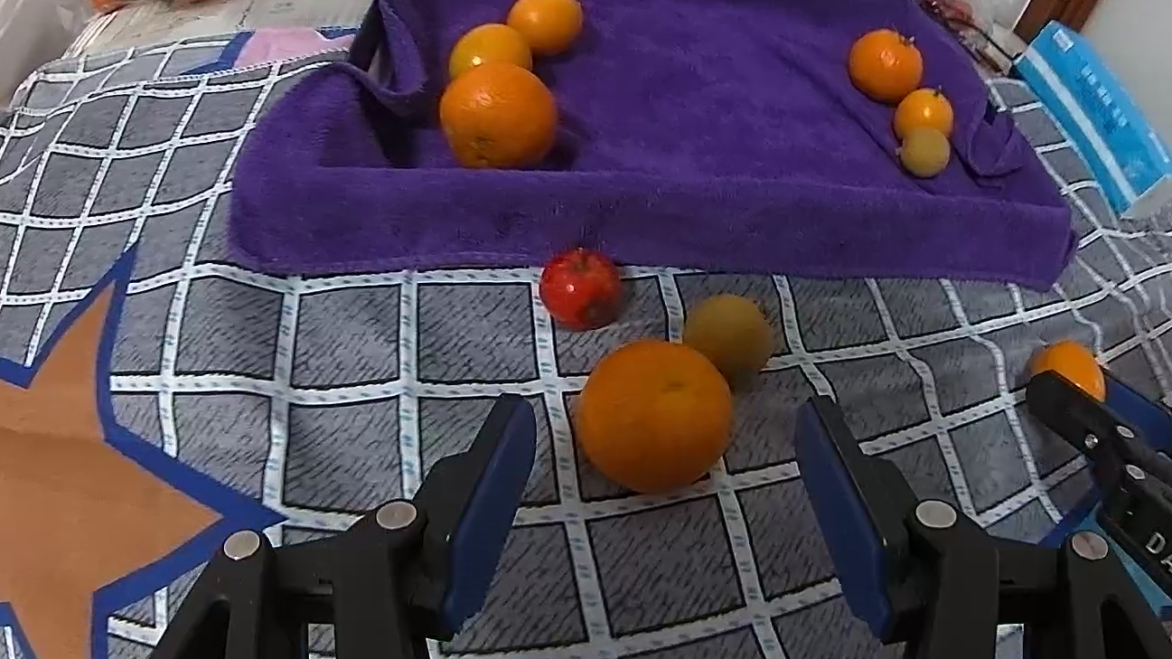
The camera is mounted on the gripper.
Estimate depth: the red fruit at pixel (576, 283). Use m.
0.159 m from the camera.
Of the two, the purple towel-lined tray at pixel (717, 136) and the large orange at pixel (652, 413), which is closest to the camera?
The closer one is the large orange.
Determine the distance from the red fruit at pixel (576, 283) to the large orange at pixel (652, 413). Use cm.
Looks like 4.8 cm.
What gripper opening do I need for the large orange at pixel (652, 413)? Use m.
About 0.039 m, judging by the image.
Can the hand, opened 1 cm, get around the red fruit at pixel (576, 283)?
nope
